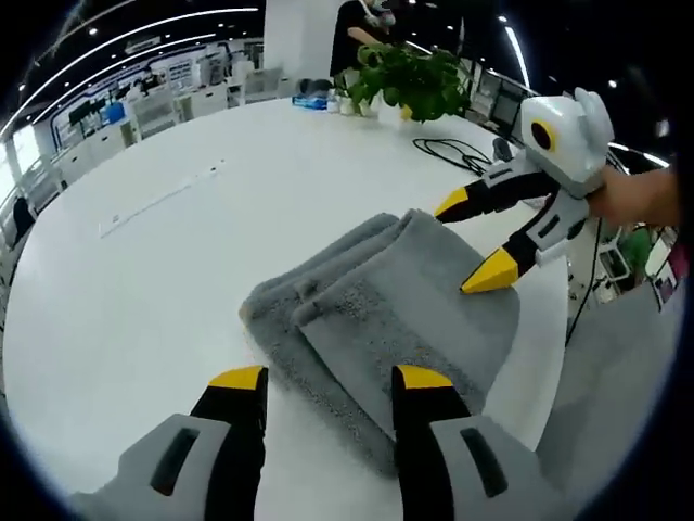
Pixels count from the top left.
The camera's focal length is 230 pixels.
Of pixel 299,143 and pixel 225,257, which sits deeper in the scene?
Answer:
Pixel 299,143
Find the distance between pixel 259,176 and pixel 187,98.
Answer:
241.9 cm
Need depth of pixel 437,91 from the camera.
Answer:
42.1 cm
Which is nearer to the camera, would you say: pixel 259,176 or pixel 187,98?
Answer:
Pixel 259,176
